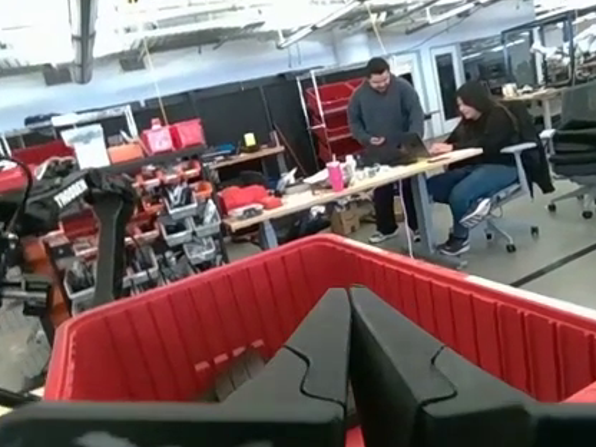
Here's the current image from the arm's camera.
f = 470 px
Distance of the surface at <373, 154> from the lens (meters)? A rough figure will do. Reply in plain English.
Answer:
Roughly 3.2 metres from the viewpoint.
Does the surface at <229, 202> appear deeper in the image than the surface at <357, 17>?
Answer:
No.
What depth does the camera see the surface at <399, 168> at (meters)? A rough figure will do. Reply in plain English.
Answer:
Somewhere near 3.0 metres.
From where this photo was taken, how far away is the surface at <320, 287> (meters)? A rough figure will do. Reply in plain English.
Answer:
0.8 metres, roughly.
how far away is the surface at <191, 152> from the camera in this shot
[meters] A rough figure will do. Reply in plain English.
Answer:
Close to 2.4 metres.
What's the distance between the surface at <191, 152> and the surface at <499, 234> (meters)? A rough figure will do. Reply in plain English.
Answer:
~2.4 metres
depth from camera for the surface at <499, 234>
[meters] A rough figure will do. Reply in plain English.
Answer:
The surface at <499, 234> sits about 3.5 metres away.
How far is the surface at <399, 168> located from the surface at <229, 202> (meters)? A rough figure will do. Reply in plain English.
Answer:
That's roughly 1.1 metres.
